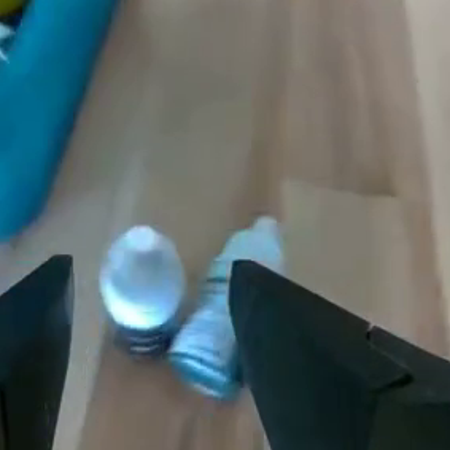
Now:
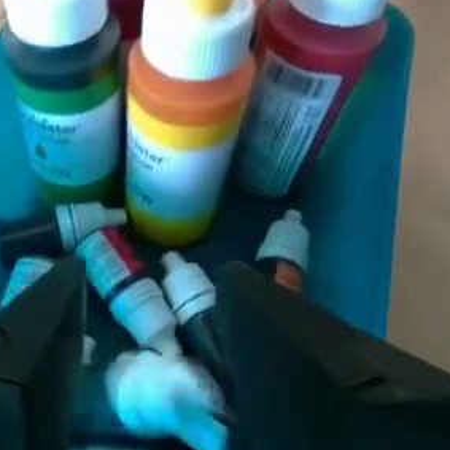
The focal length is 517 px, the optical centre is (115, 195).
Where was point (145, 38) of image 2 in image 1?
out of view
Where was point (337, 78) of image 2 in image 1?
out of view
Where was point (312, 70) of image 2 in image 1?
out of view
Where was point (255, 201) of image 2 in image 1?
out of view
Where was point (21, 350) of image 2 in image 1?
on the gripper
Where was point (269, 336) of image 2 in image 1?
on the gripper
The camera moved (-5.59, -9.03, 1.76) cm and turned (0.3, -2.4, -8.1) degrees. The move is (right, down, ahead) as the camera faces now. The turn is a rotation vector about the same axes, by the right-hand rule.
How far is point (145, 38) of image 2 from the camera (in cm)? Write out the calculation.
Same point in image 1: out of view, so can't triangulate
Depth by eye ≈ 13.1 cm
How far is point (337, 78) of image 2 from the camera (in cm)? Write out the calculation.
Same point in image 1: out of view, so can't triangulate
Depth by eye ≈ 15.0 cm
